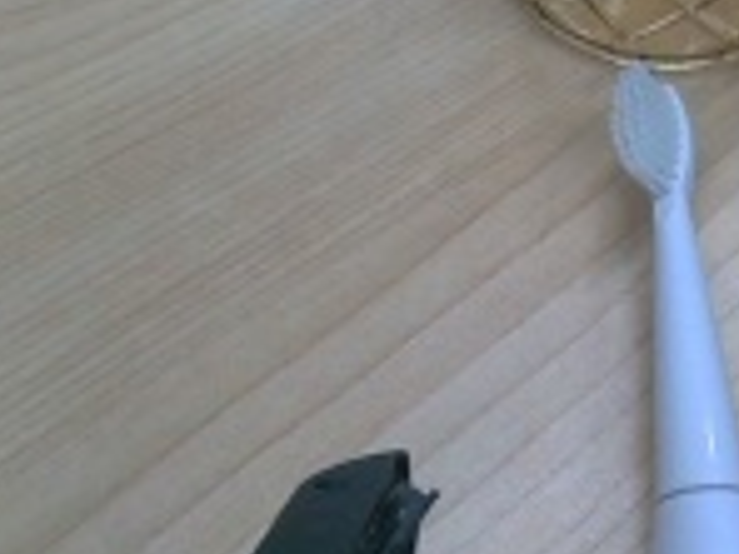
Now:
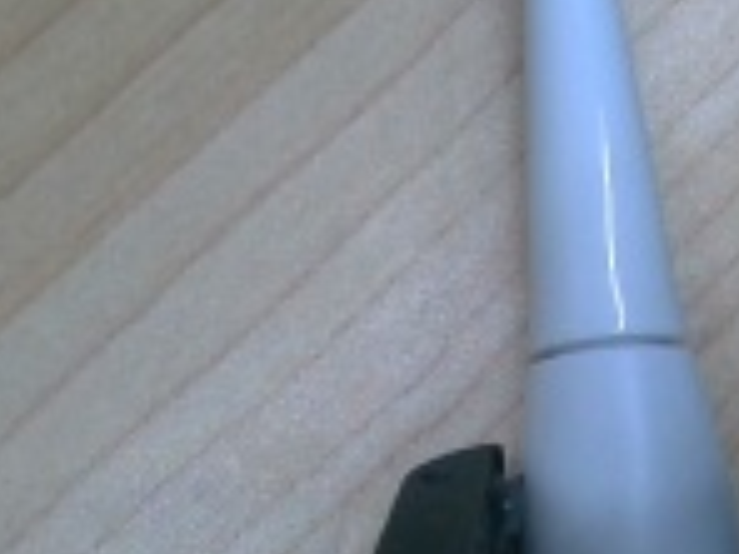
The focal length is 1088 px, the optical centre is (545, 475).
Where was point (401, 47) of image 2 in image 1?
[573, 326]
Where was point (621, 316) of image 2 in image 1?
[714, 471]
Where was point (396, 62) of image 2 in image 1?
[570, 334]
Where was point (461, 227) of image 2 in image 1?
[608, 431]
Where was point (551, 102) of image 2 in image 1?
[670, 356]
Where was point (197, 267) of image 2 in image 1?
[444, 449]
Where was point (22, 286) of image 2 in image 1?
[336, 457]
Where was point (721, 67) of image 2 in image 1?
out of view
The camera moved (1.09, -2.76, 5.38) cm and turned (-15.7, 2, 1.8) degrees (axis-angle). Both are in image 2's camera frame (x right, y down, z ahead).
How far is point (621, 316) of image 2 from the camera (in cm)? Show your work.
Match in image 1: (714, 471)
Lens distortion: small
With the camera's turn undone = (714, 471) rotated by (15.7, -2, -1.8) degrees = (676, 161)
Parallax in y = 161 - 316 = -155 px
Pixels from centre = 161 - 475 = -314 px
Depth = (focal length * move down - pixels from centre * move ahead) / parallax = (1088 * (-2.76) - (-314) * 5.38) / (-155) = (-3002.88 - (-1689.32)) / (-155) = -1313.56 / (-155) = 8.5 cm
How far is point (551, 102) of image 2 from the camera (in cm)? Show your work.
Match in image 1: (670, 356)
Lens distortion: small
With the camera's turn undone = (670, 356) rotated by (15.7, -2, -1.8) degrees = (630, 34)
Parallax in x = 630 - 551 = 79 px
Pixels from centre = 630 - 545 = 85 px
Depth = (focal length * move right - pixels from centre * move ahead) / parallax = (1088 * 1.09 - 85 * 5.38) / 79 = (1185.92 - 457.3) / 79 = 728.62 / 79 = 9.2 cm
